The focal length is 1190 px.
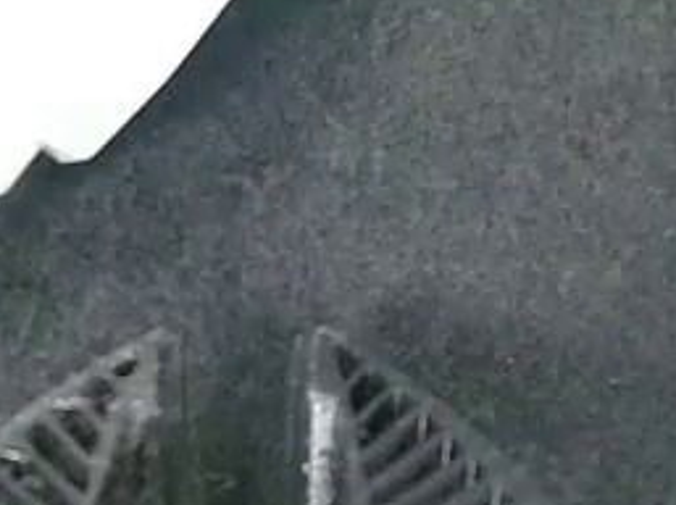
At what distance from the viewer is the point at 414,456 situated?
10.4cm

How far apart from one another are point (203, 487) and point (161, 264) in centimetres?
2.5

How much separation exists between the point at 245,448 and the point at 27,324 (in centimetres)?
2.7

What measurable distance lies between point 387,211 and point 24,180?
40 millimetres

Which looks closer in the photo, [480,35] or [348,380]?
[348,380]

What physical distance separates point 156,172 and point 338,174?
0.067ft

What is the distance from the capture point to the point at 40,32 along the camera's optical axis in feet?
0.35

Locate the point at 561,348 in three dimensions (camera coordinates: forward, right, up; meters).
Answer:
(0.137, 0.025, -0.011)

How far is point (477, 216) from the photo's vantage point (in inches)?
5.36

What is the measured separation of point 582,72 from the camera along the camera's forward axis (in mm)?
139

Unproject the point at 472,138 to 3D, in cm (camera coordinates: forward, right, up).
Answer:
(13.7, 1.5, 1.3)

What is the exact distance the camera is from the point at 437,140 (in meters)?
0.14

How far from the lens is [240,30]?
13.3 cm

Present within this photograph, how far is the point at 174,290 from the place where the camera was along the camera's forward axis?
131 mm

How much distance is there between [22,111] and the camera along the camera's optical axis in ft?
0.35

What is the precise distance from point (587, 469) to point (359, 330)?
30 millimetres

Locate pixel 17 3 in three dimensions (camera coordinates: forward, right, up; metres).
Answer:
(0.105, -0.029, 0.022)

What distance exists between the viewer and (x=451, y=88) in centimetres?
13.7
